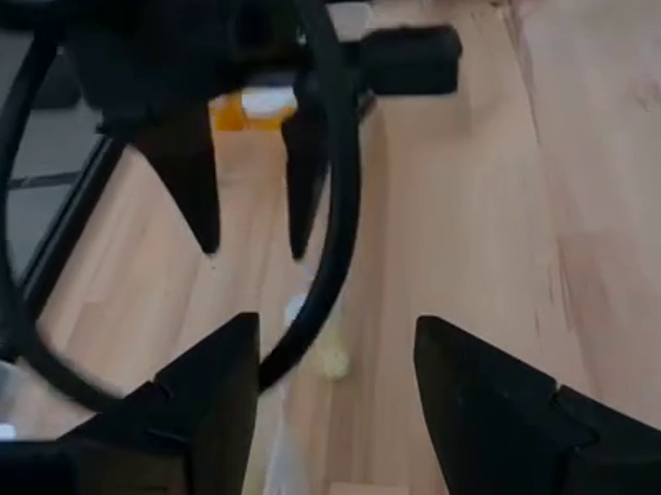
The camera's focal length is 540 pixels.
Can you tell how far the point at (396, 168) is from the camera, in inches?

Seen from the camera, the point at (396, 168) lies at a depth of 17.1 in.

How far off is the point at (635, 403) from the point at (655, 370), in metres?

The point at (655, 370) and the point at (635, 403) sit about 0.023 m from each other.

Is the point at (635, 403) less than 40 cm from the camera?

yep

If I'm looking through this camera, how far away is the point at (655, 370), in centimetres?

Relative to the camera, the point at (655, 370) sits at a depth of 29.3 cm.

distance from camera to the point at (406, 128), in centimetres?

The estimated depth of the point at (406, 128) from the camera is 46.2 cm.

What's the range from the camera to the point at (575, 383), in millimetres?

The range from the camera to the point at (575, 383) is 296 mm.

